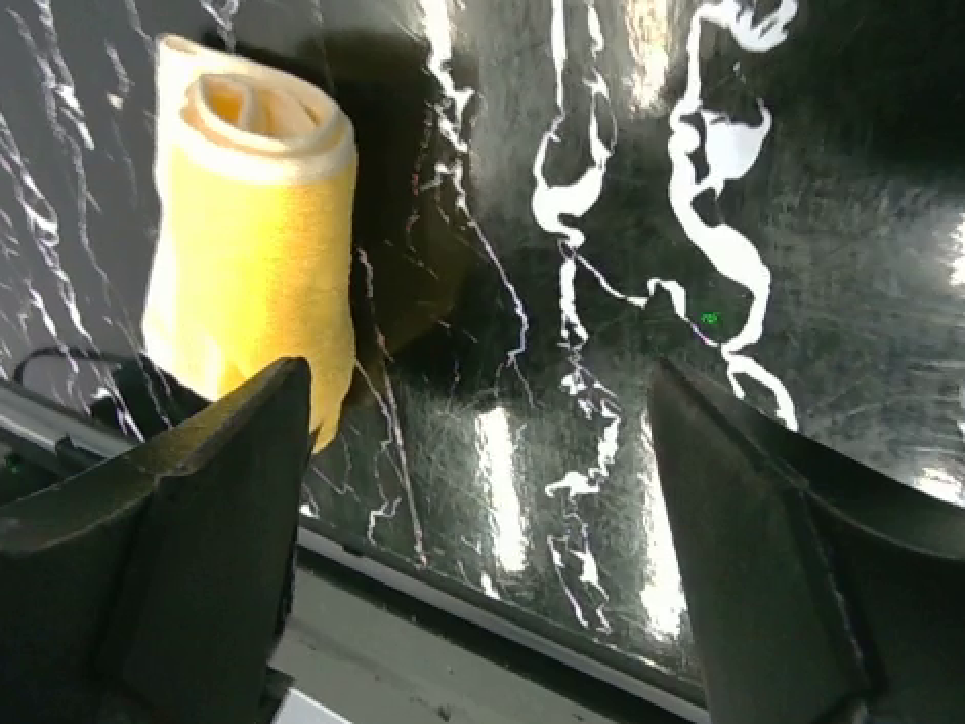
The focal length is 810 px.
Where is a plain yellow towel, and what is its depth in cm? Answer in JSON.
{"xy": [255, 144], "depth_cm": 21.6}
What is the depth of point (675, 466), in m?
0.131
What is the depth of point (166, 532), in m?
0.083
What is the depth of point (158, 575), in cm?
8.1
